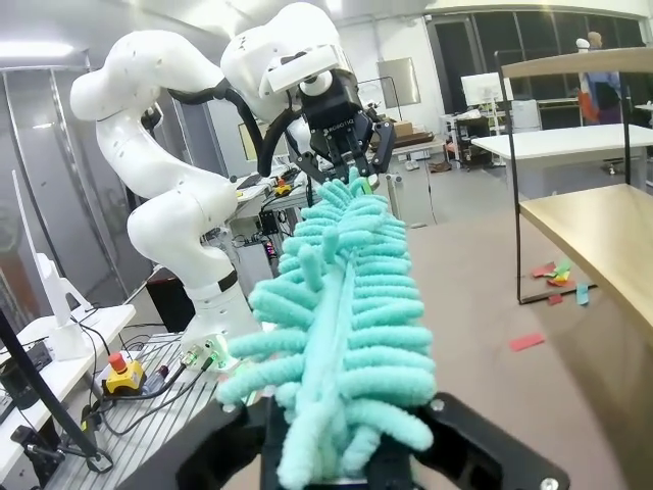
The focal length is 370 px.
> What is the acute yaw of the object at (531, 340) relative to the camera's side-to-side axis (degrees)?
1
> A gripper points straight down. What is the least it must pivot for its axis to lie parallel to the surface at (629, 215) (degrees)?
89
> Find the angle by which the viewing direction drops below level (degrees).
21
